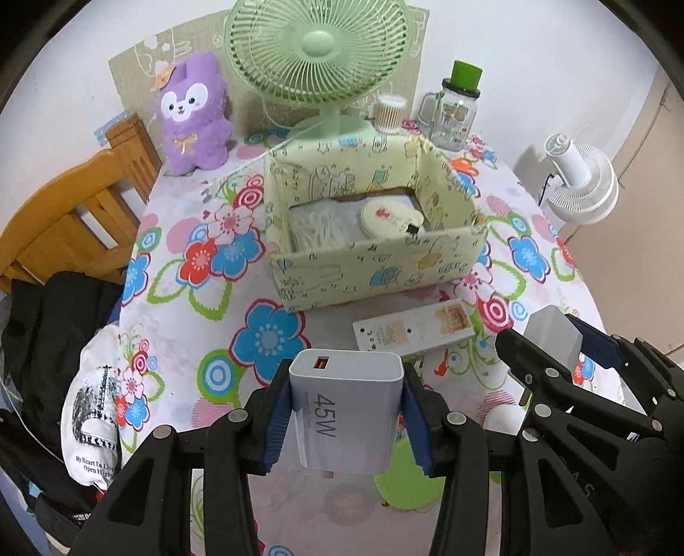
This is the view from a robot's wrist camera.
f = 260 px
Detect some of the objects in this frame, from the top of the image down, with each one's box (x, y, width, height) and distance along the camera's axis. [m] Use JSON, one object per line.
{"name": "purple plush toy", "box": [156, 52, 77, 123], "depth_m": 0.313}
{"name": "glass jar", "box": [417, 79, 64, 72], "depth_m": 0.381}
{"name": "toothpick container", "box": [374, 94, 33, 40], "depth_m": 0.391}
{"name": "patterned storage box", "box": [265, 134, 223, 177], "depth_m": 0.275}
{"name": "white power strip", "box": [353, 300, 122, 57], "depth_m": 0.246}
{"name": "green round coaster", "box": [374, 438, 71, 72], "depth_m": 0.192}

